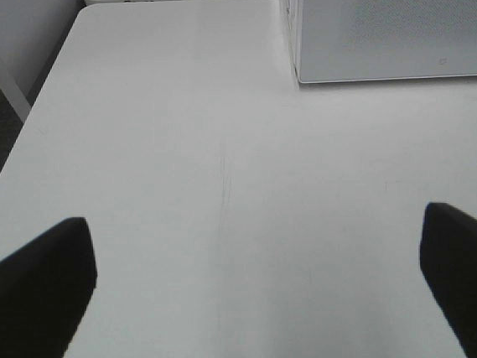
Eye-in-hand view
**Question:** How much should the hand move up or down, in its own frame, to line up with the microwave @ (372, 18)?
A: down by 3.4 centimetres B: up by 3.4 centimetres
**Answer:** B

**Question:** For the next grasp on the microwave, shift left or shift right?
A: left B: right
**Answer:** B

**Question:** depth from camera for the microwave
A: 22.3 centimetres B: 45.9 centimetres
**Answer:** B

